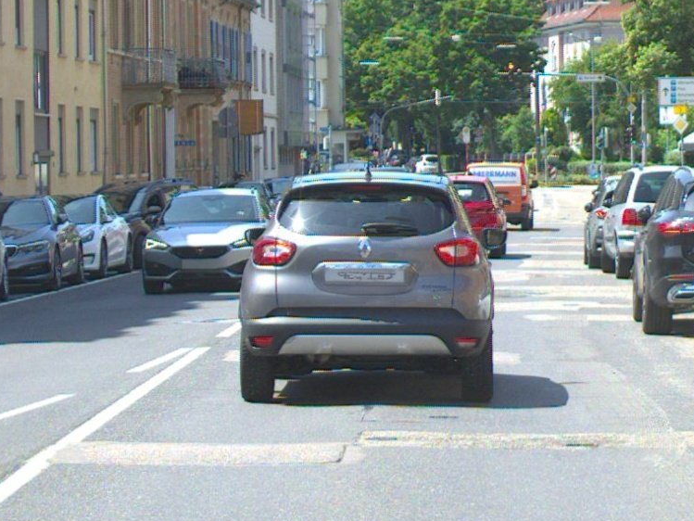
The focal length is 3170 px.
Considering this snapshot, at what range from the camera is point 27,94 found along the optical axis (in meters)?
66.1

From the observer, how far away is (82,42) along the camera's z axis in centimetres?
7335

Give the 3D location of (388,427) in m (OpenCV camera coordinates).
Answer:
(0.27, 1.09, 20.79)

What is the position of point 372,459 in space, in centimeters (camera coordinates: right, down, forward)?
(15, 115, 1857)

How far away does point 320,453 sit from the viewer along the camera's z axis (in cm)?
1916

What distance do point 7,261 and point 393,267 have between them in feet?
70.1

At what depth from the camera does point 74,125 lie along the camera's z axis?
72.7 metres

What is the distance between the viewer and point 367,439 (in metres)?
20.5

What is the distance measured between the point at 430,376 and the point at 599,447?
1.54 m

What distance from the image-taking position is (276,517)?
15218 mm

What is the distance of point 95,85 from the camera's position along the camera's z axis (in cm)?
7555

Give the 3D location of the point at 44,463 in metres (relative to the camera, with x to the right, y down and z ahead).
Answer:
(-1.76, 1.17, 18.48)

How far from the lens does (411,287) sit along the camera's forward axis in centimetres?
2096

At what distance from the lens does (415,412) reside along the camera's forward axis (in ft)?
73.4
